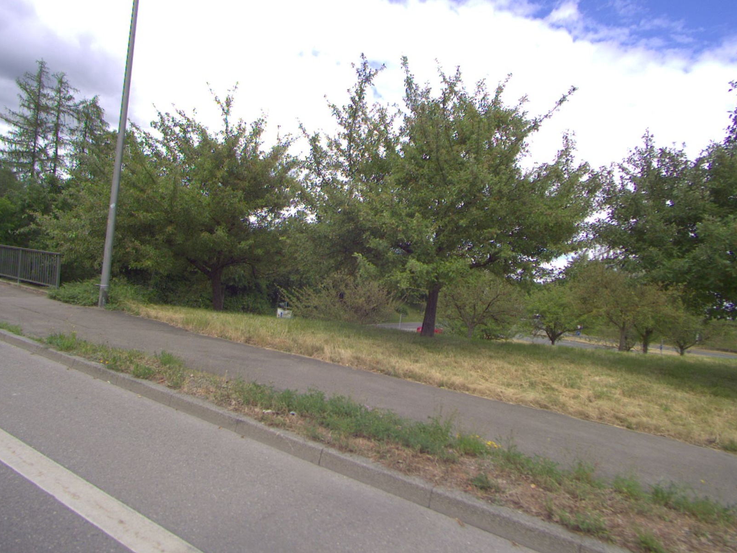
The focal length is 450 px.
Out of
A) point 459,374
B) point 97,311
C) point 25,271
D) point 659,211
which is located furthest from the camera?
point 25,271

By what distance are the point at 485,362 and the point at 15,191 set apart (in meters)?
39.1

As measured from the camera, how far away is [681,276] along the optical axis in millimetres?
8567

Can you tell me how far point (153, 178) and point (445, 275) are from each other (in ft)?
28.3

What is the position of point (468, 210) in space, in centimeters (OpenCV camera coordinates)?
(213, -136, 994)

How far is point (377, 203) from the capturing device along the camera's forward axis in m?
9.63

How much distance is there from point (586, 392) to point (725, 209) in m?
4.74

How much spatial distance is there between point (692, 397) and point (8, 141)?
42.9 m

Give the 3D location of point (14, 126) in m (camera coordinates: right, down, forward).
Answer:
(-27.21, -11.12, 33.86)

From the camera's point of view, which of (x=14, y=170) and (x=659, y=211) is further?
(x=14, y=170)

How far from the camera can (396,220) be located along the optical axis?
9223 millimetres

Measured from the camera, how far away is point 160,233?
13.7 meters

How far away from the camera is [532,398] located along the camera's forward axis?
701 cm

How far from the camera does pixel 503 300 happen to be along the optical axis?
22.9 metres

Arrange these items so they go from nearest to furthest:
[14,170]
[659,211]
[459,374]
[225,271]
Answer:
[459,374]
[659,211]
[225,271]
[14,170]

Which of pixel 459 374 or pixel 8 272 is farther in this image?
pixel 8 272

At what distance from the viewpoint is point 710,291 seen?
28.4 feet

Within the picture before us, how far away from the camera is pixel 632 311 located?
67.1ft

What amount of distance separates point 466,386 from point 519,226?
534 centimetres

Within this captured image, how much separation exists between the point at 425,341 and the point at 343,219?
391 centimetres

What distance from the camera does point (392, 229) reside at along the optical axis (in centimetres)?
919

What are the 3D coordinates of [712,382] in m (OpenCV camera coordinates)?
(7.39, 2.20, 10.16)

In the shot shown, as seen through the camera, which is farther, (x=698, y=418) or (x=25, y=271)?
(x=25, y=271)
